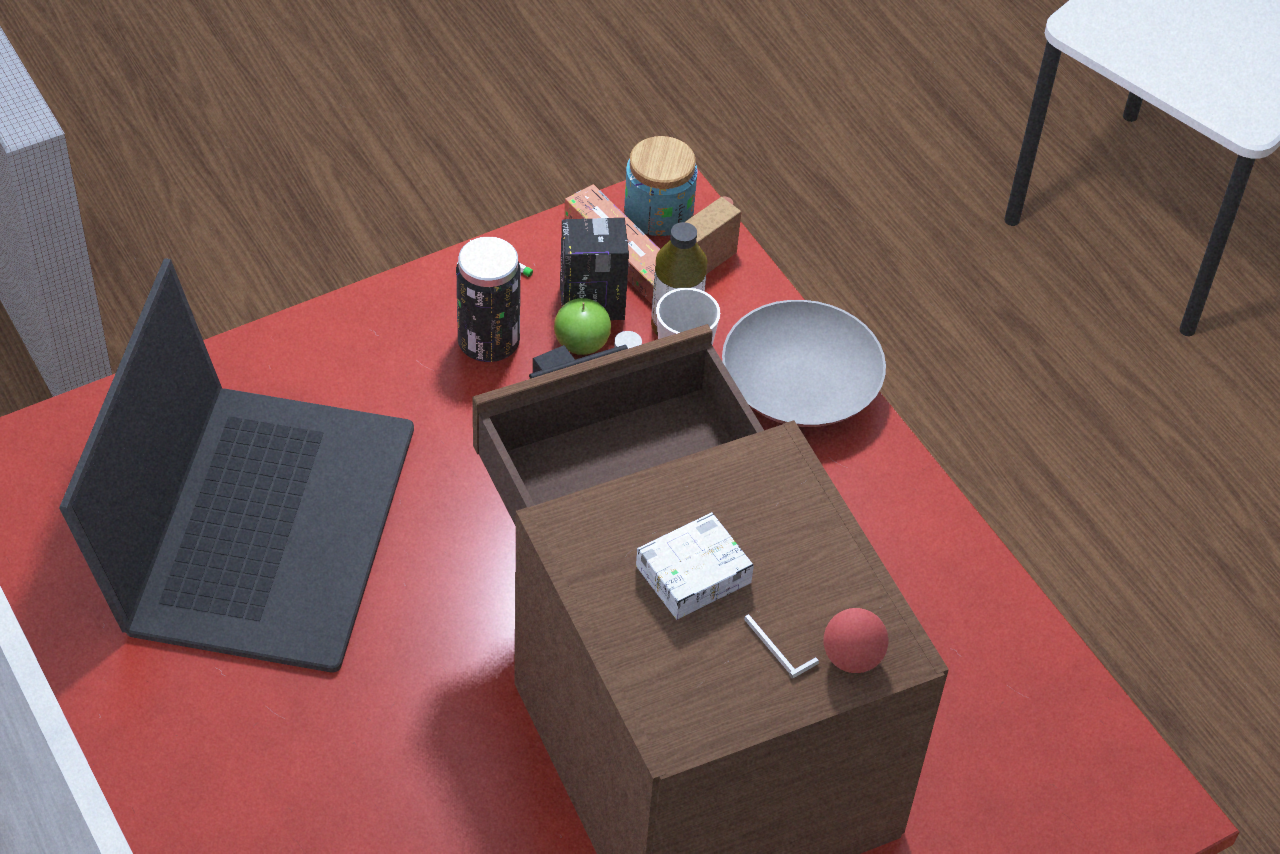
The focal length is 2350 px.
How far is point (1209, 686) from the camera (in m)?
3.640
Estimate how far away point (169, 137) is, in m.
4.290
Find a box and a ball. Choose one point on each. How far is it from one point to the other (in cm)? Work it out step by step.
Box: at (694, 565), depth ≈ 217.7 cm
Ball: at (855, 640), depth ≈ 210.3 cm
Gap in the image plane ≈ 15.6 cm
Depth gap = 217.7 - 210.3 = 7.4 cm
Distance = √(gap in the image plane² + depth gap²) = √(15.6² + 7.4²) = 17.3 cm
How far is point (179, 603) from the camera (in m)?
2.507
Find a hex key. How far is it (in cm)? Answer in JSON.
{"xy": [778, 653], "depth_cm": 214.7}
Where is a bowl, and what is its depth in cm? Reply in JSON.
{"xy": [804, 362], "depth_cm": 277.3}
